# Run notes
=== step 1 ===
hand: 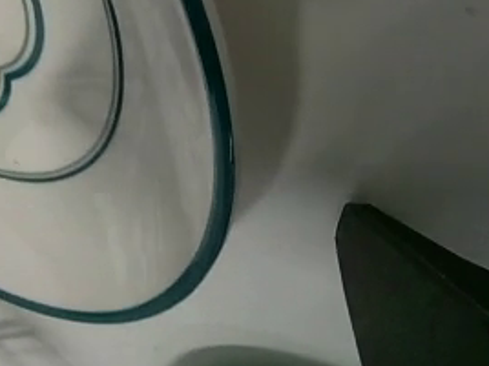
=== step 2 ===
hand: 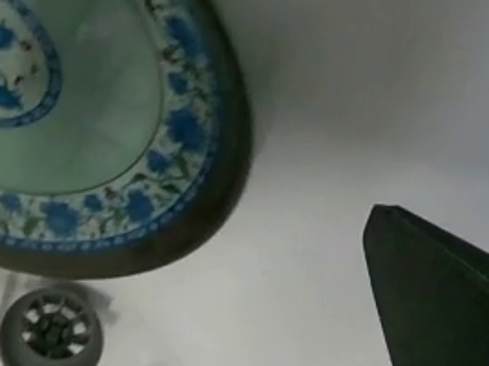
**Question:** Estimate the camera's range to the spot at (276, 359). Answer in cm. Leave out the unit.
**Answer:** 25.1

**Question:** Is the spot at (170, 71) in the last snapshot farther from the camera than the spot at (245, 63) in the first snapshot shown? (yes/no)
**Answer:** Yes.

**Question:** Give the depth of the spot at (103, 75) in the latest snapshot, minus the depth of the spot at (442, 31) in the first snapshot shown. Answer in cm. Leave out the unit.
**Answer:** 5.6

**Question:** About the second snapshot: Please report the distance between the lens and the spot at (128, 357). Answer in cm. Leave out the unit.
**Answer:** 27.6

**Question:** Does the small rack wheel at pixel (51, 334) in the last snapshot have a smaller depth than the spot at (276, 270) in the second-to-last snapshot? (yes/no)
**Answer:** No.

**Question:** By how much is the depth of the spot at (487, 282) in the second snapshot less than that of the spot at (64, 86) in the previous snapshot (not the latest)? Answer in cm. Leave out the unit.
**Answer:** 5.5

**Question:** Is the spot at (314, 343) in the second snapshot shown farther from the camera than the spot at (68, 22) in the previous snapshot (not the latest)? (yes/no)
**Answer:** Yes.

